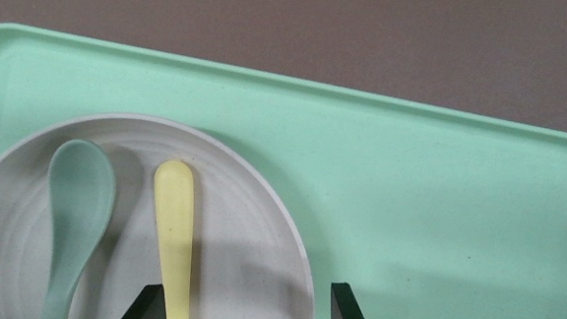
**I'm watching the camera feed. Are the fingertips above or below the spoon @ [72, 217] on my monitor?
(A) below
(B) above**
(A) below

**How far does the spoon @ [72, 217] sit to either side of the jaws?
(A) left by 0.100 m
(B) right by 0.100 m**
(A) left by 0.100 m

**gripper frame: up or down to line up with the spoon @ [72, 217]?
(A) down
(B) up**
(B) up

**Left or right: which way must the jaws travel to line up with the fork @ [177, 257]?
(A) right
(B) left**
(B) left

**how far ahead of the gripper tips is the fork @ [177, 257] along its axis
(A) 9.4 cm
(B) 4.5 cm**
(B) 4.5 cm

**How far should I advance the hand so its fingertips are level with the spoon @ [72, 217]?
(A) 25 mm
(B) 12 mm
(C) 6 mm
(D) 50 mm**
(D) 50 mm

